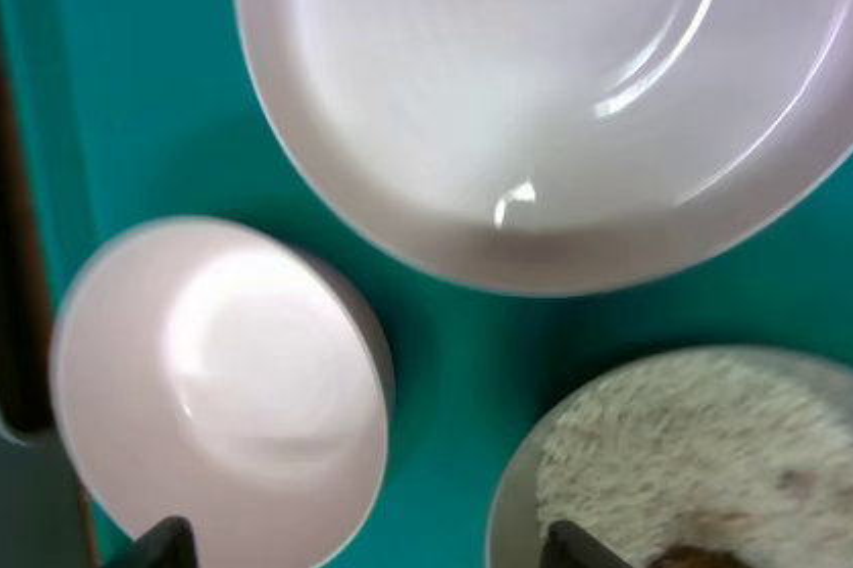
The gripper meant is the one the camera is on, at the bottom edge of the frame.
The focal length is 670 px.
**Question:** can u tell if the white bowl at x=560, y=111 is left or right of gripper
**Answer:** Pretty sure it's right.

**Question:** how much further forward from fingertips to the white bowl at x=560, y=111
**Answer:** 139 millimeters in the pointing direction.

